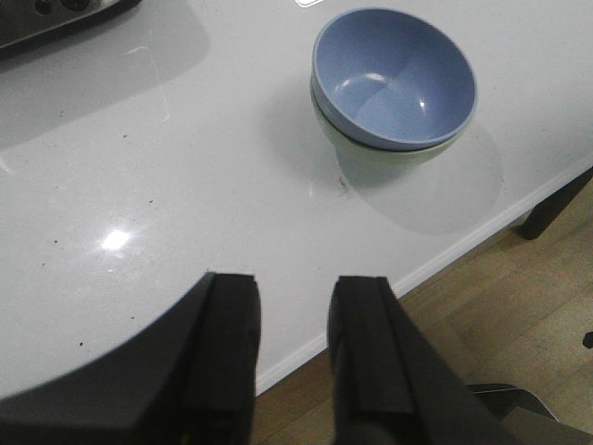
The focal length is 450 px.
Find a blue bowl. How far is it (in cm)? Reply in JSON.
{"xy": [394, 83], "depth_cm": 41.3}
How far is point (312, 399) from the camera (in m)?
1.06
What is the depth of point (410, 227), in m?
0.37
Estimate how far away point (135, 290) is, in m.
0.34
